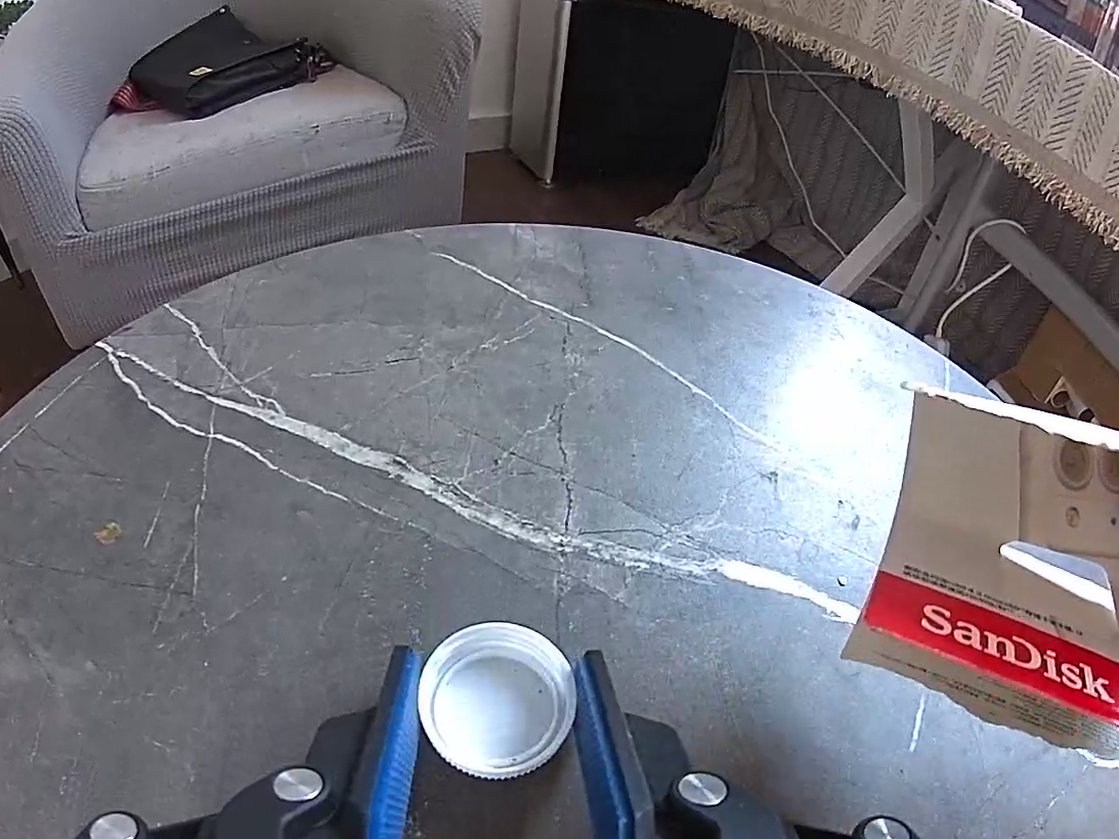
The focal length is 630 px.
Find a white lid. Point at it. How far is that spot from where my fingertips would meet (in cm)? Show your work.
Where the fingertips would meet: at (494, 672), depth ≈ 13.1 cm
White lid: at (496, 701), depth ≈ 12.1 cm
Ahead = object depth - fingertip depth = 12.1 - 13.1 = -1.0 cm
Right of the fingertips ≈ 0.0 cm
Down from the fingertips ≈ 0.4 cm
Total distance = √(ahead² + right² + down²) = √((-1.0)² + 0.0² + 0.4²) = 1.1 cm
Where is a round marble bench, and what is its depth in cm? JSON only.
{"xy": [296, 485], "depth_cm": 16.2}
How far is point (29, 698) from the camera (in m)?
0.12
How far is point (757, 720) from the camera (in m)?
0.13
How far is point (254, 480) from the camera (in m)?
0.16
